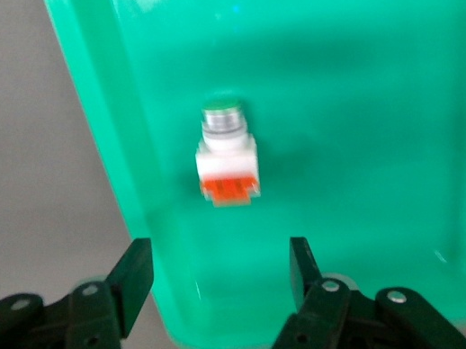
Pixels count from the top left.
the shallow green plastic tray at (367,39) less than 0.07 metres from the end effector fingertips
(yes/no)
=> no
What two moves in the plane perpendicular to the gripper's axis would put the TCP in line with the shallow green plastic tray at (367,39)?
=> 0.088 metres to the right, 0.118 metres up
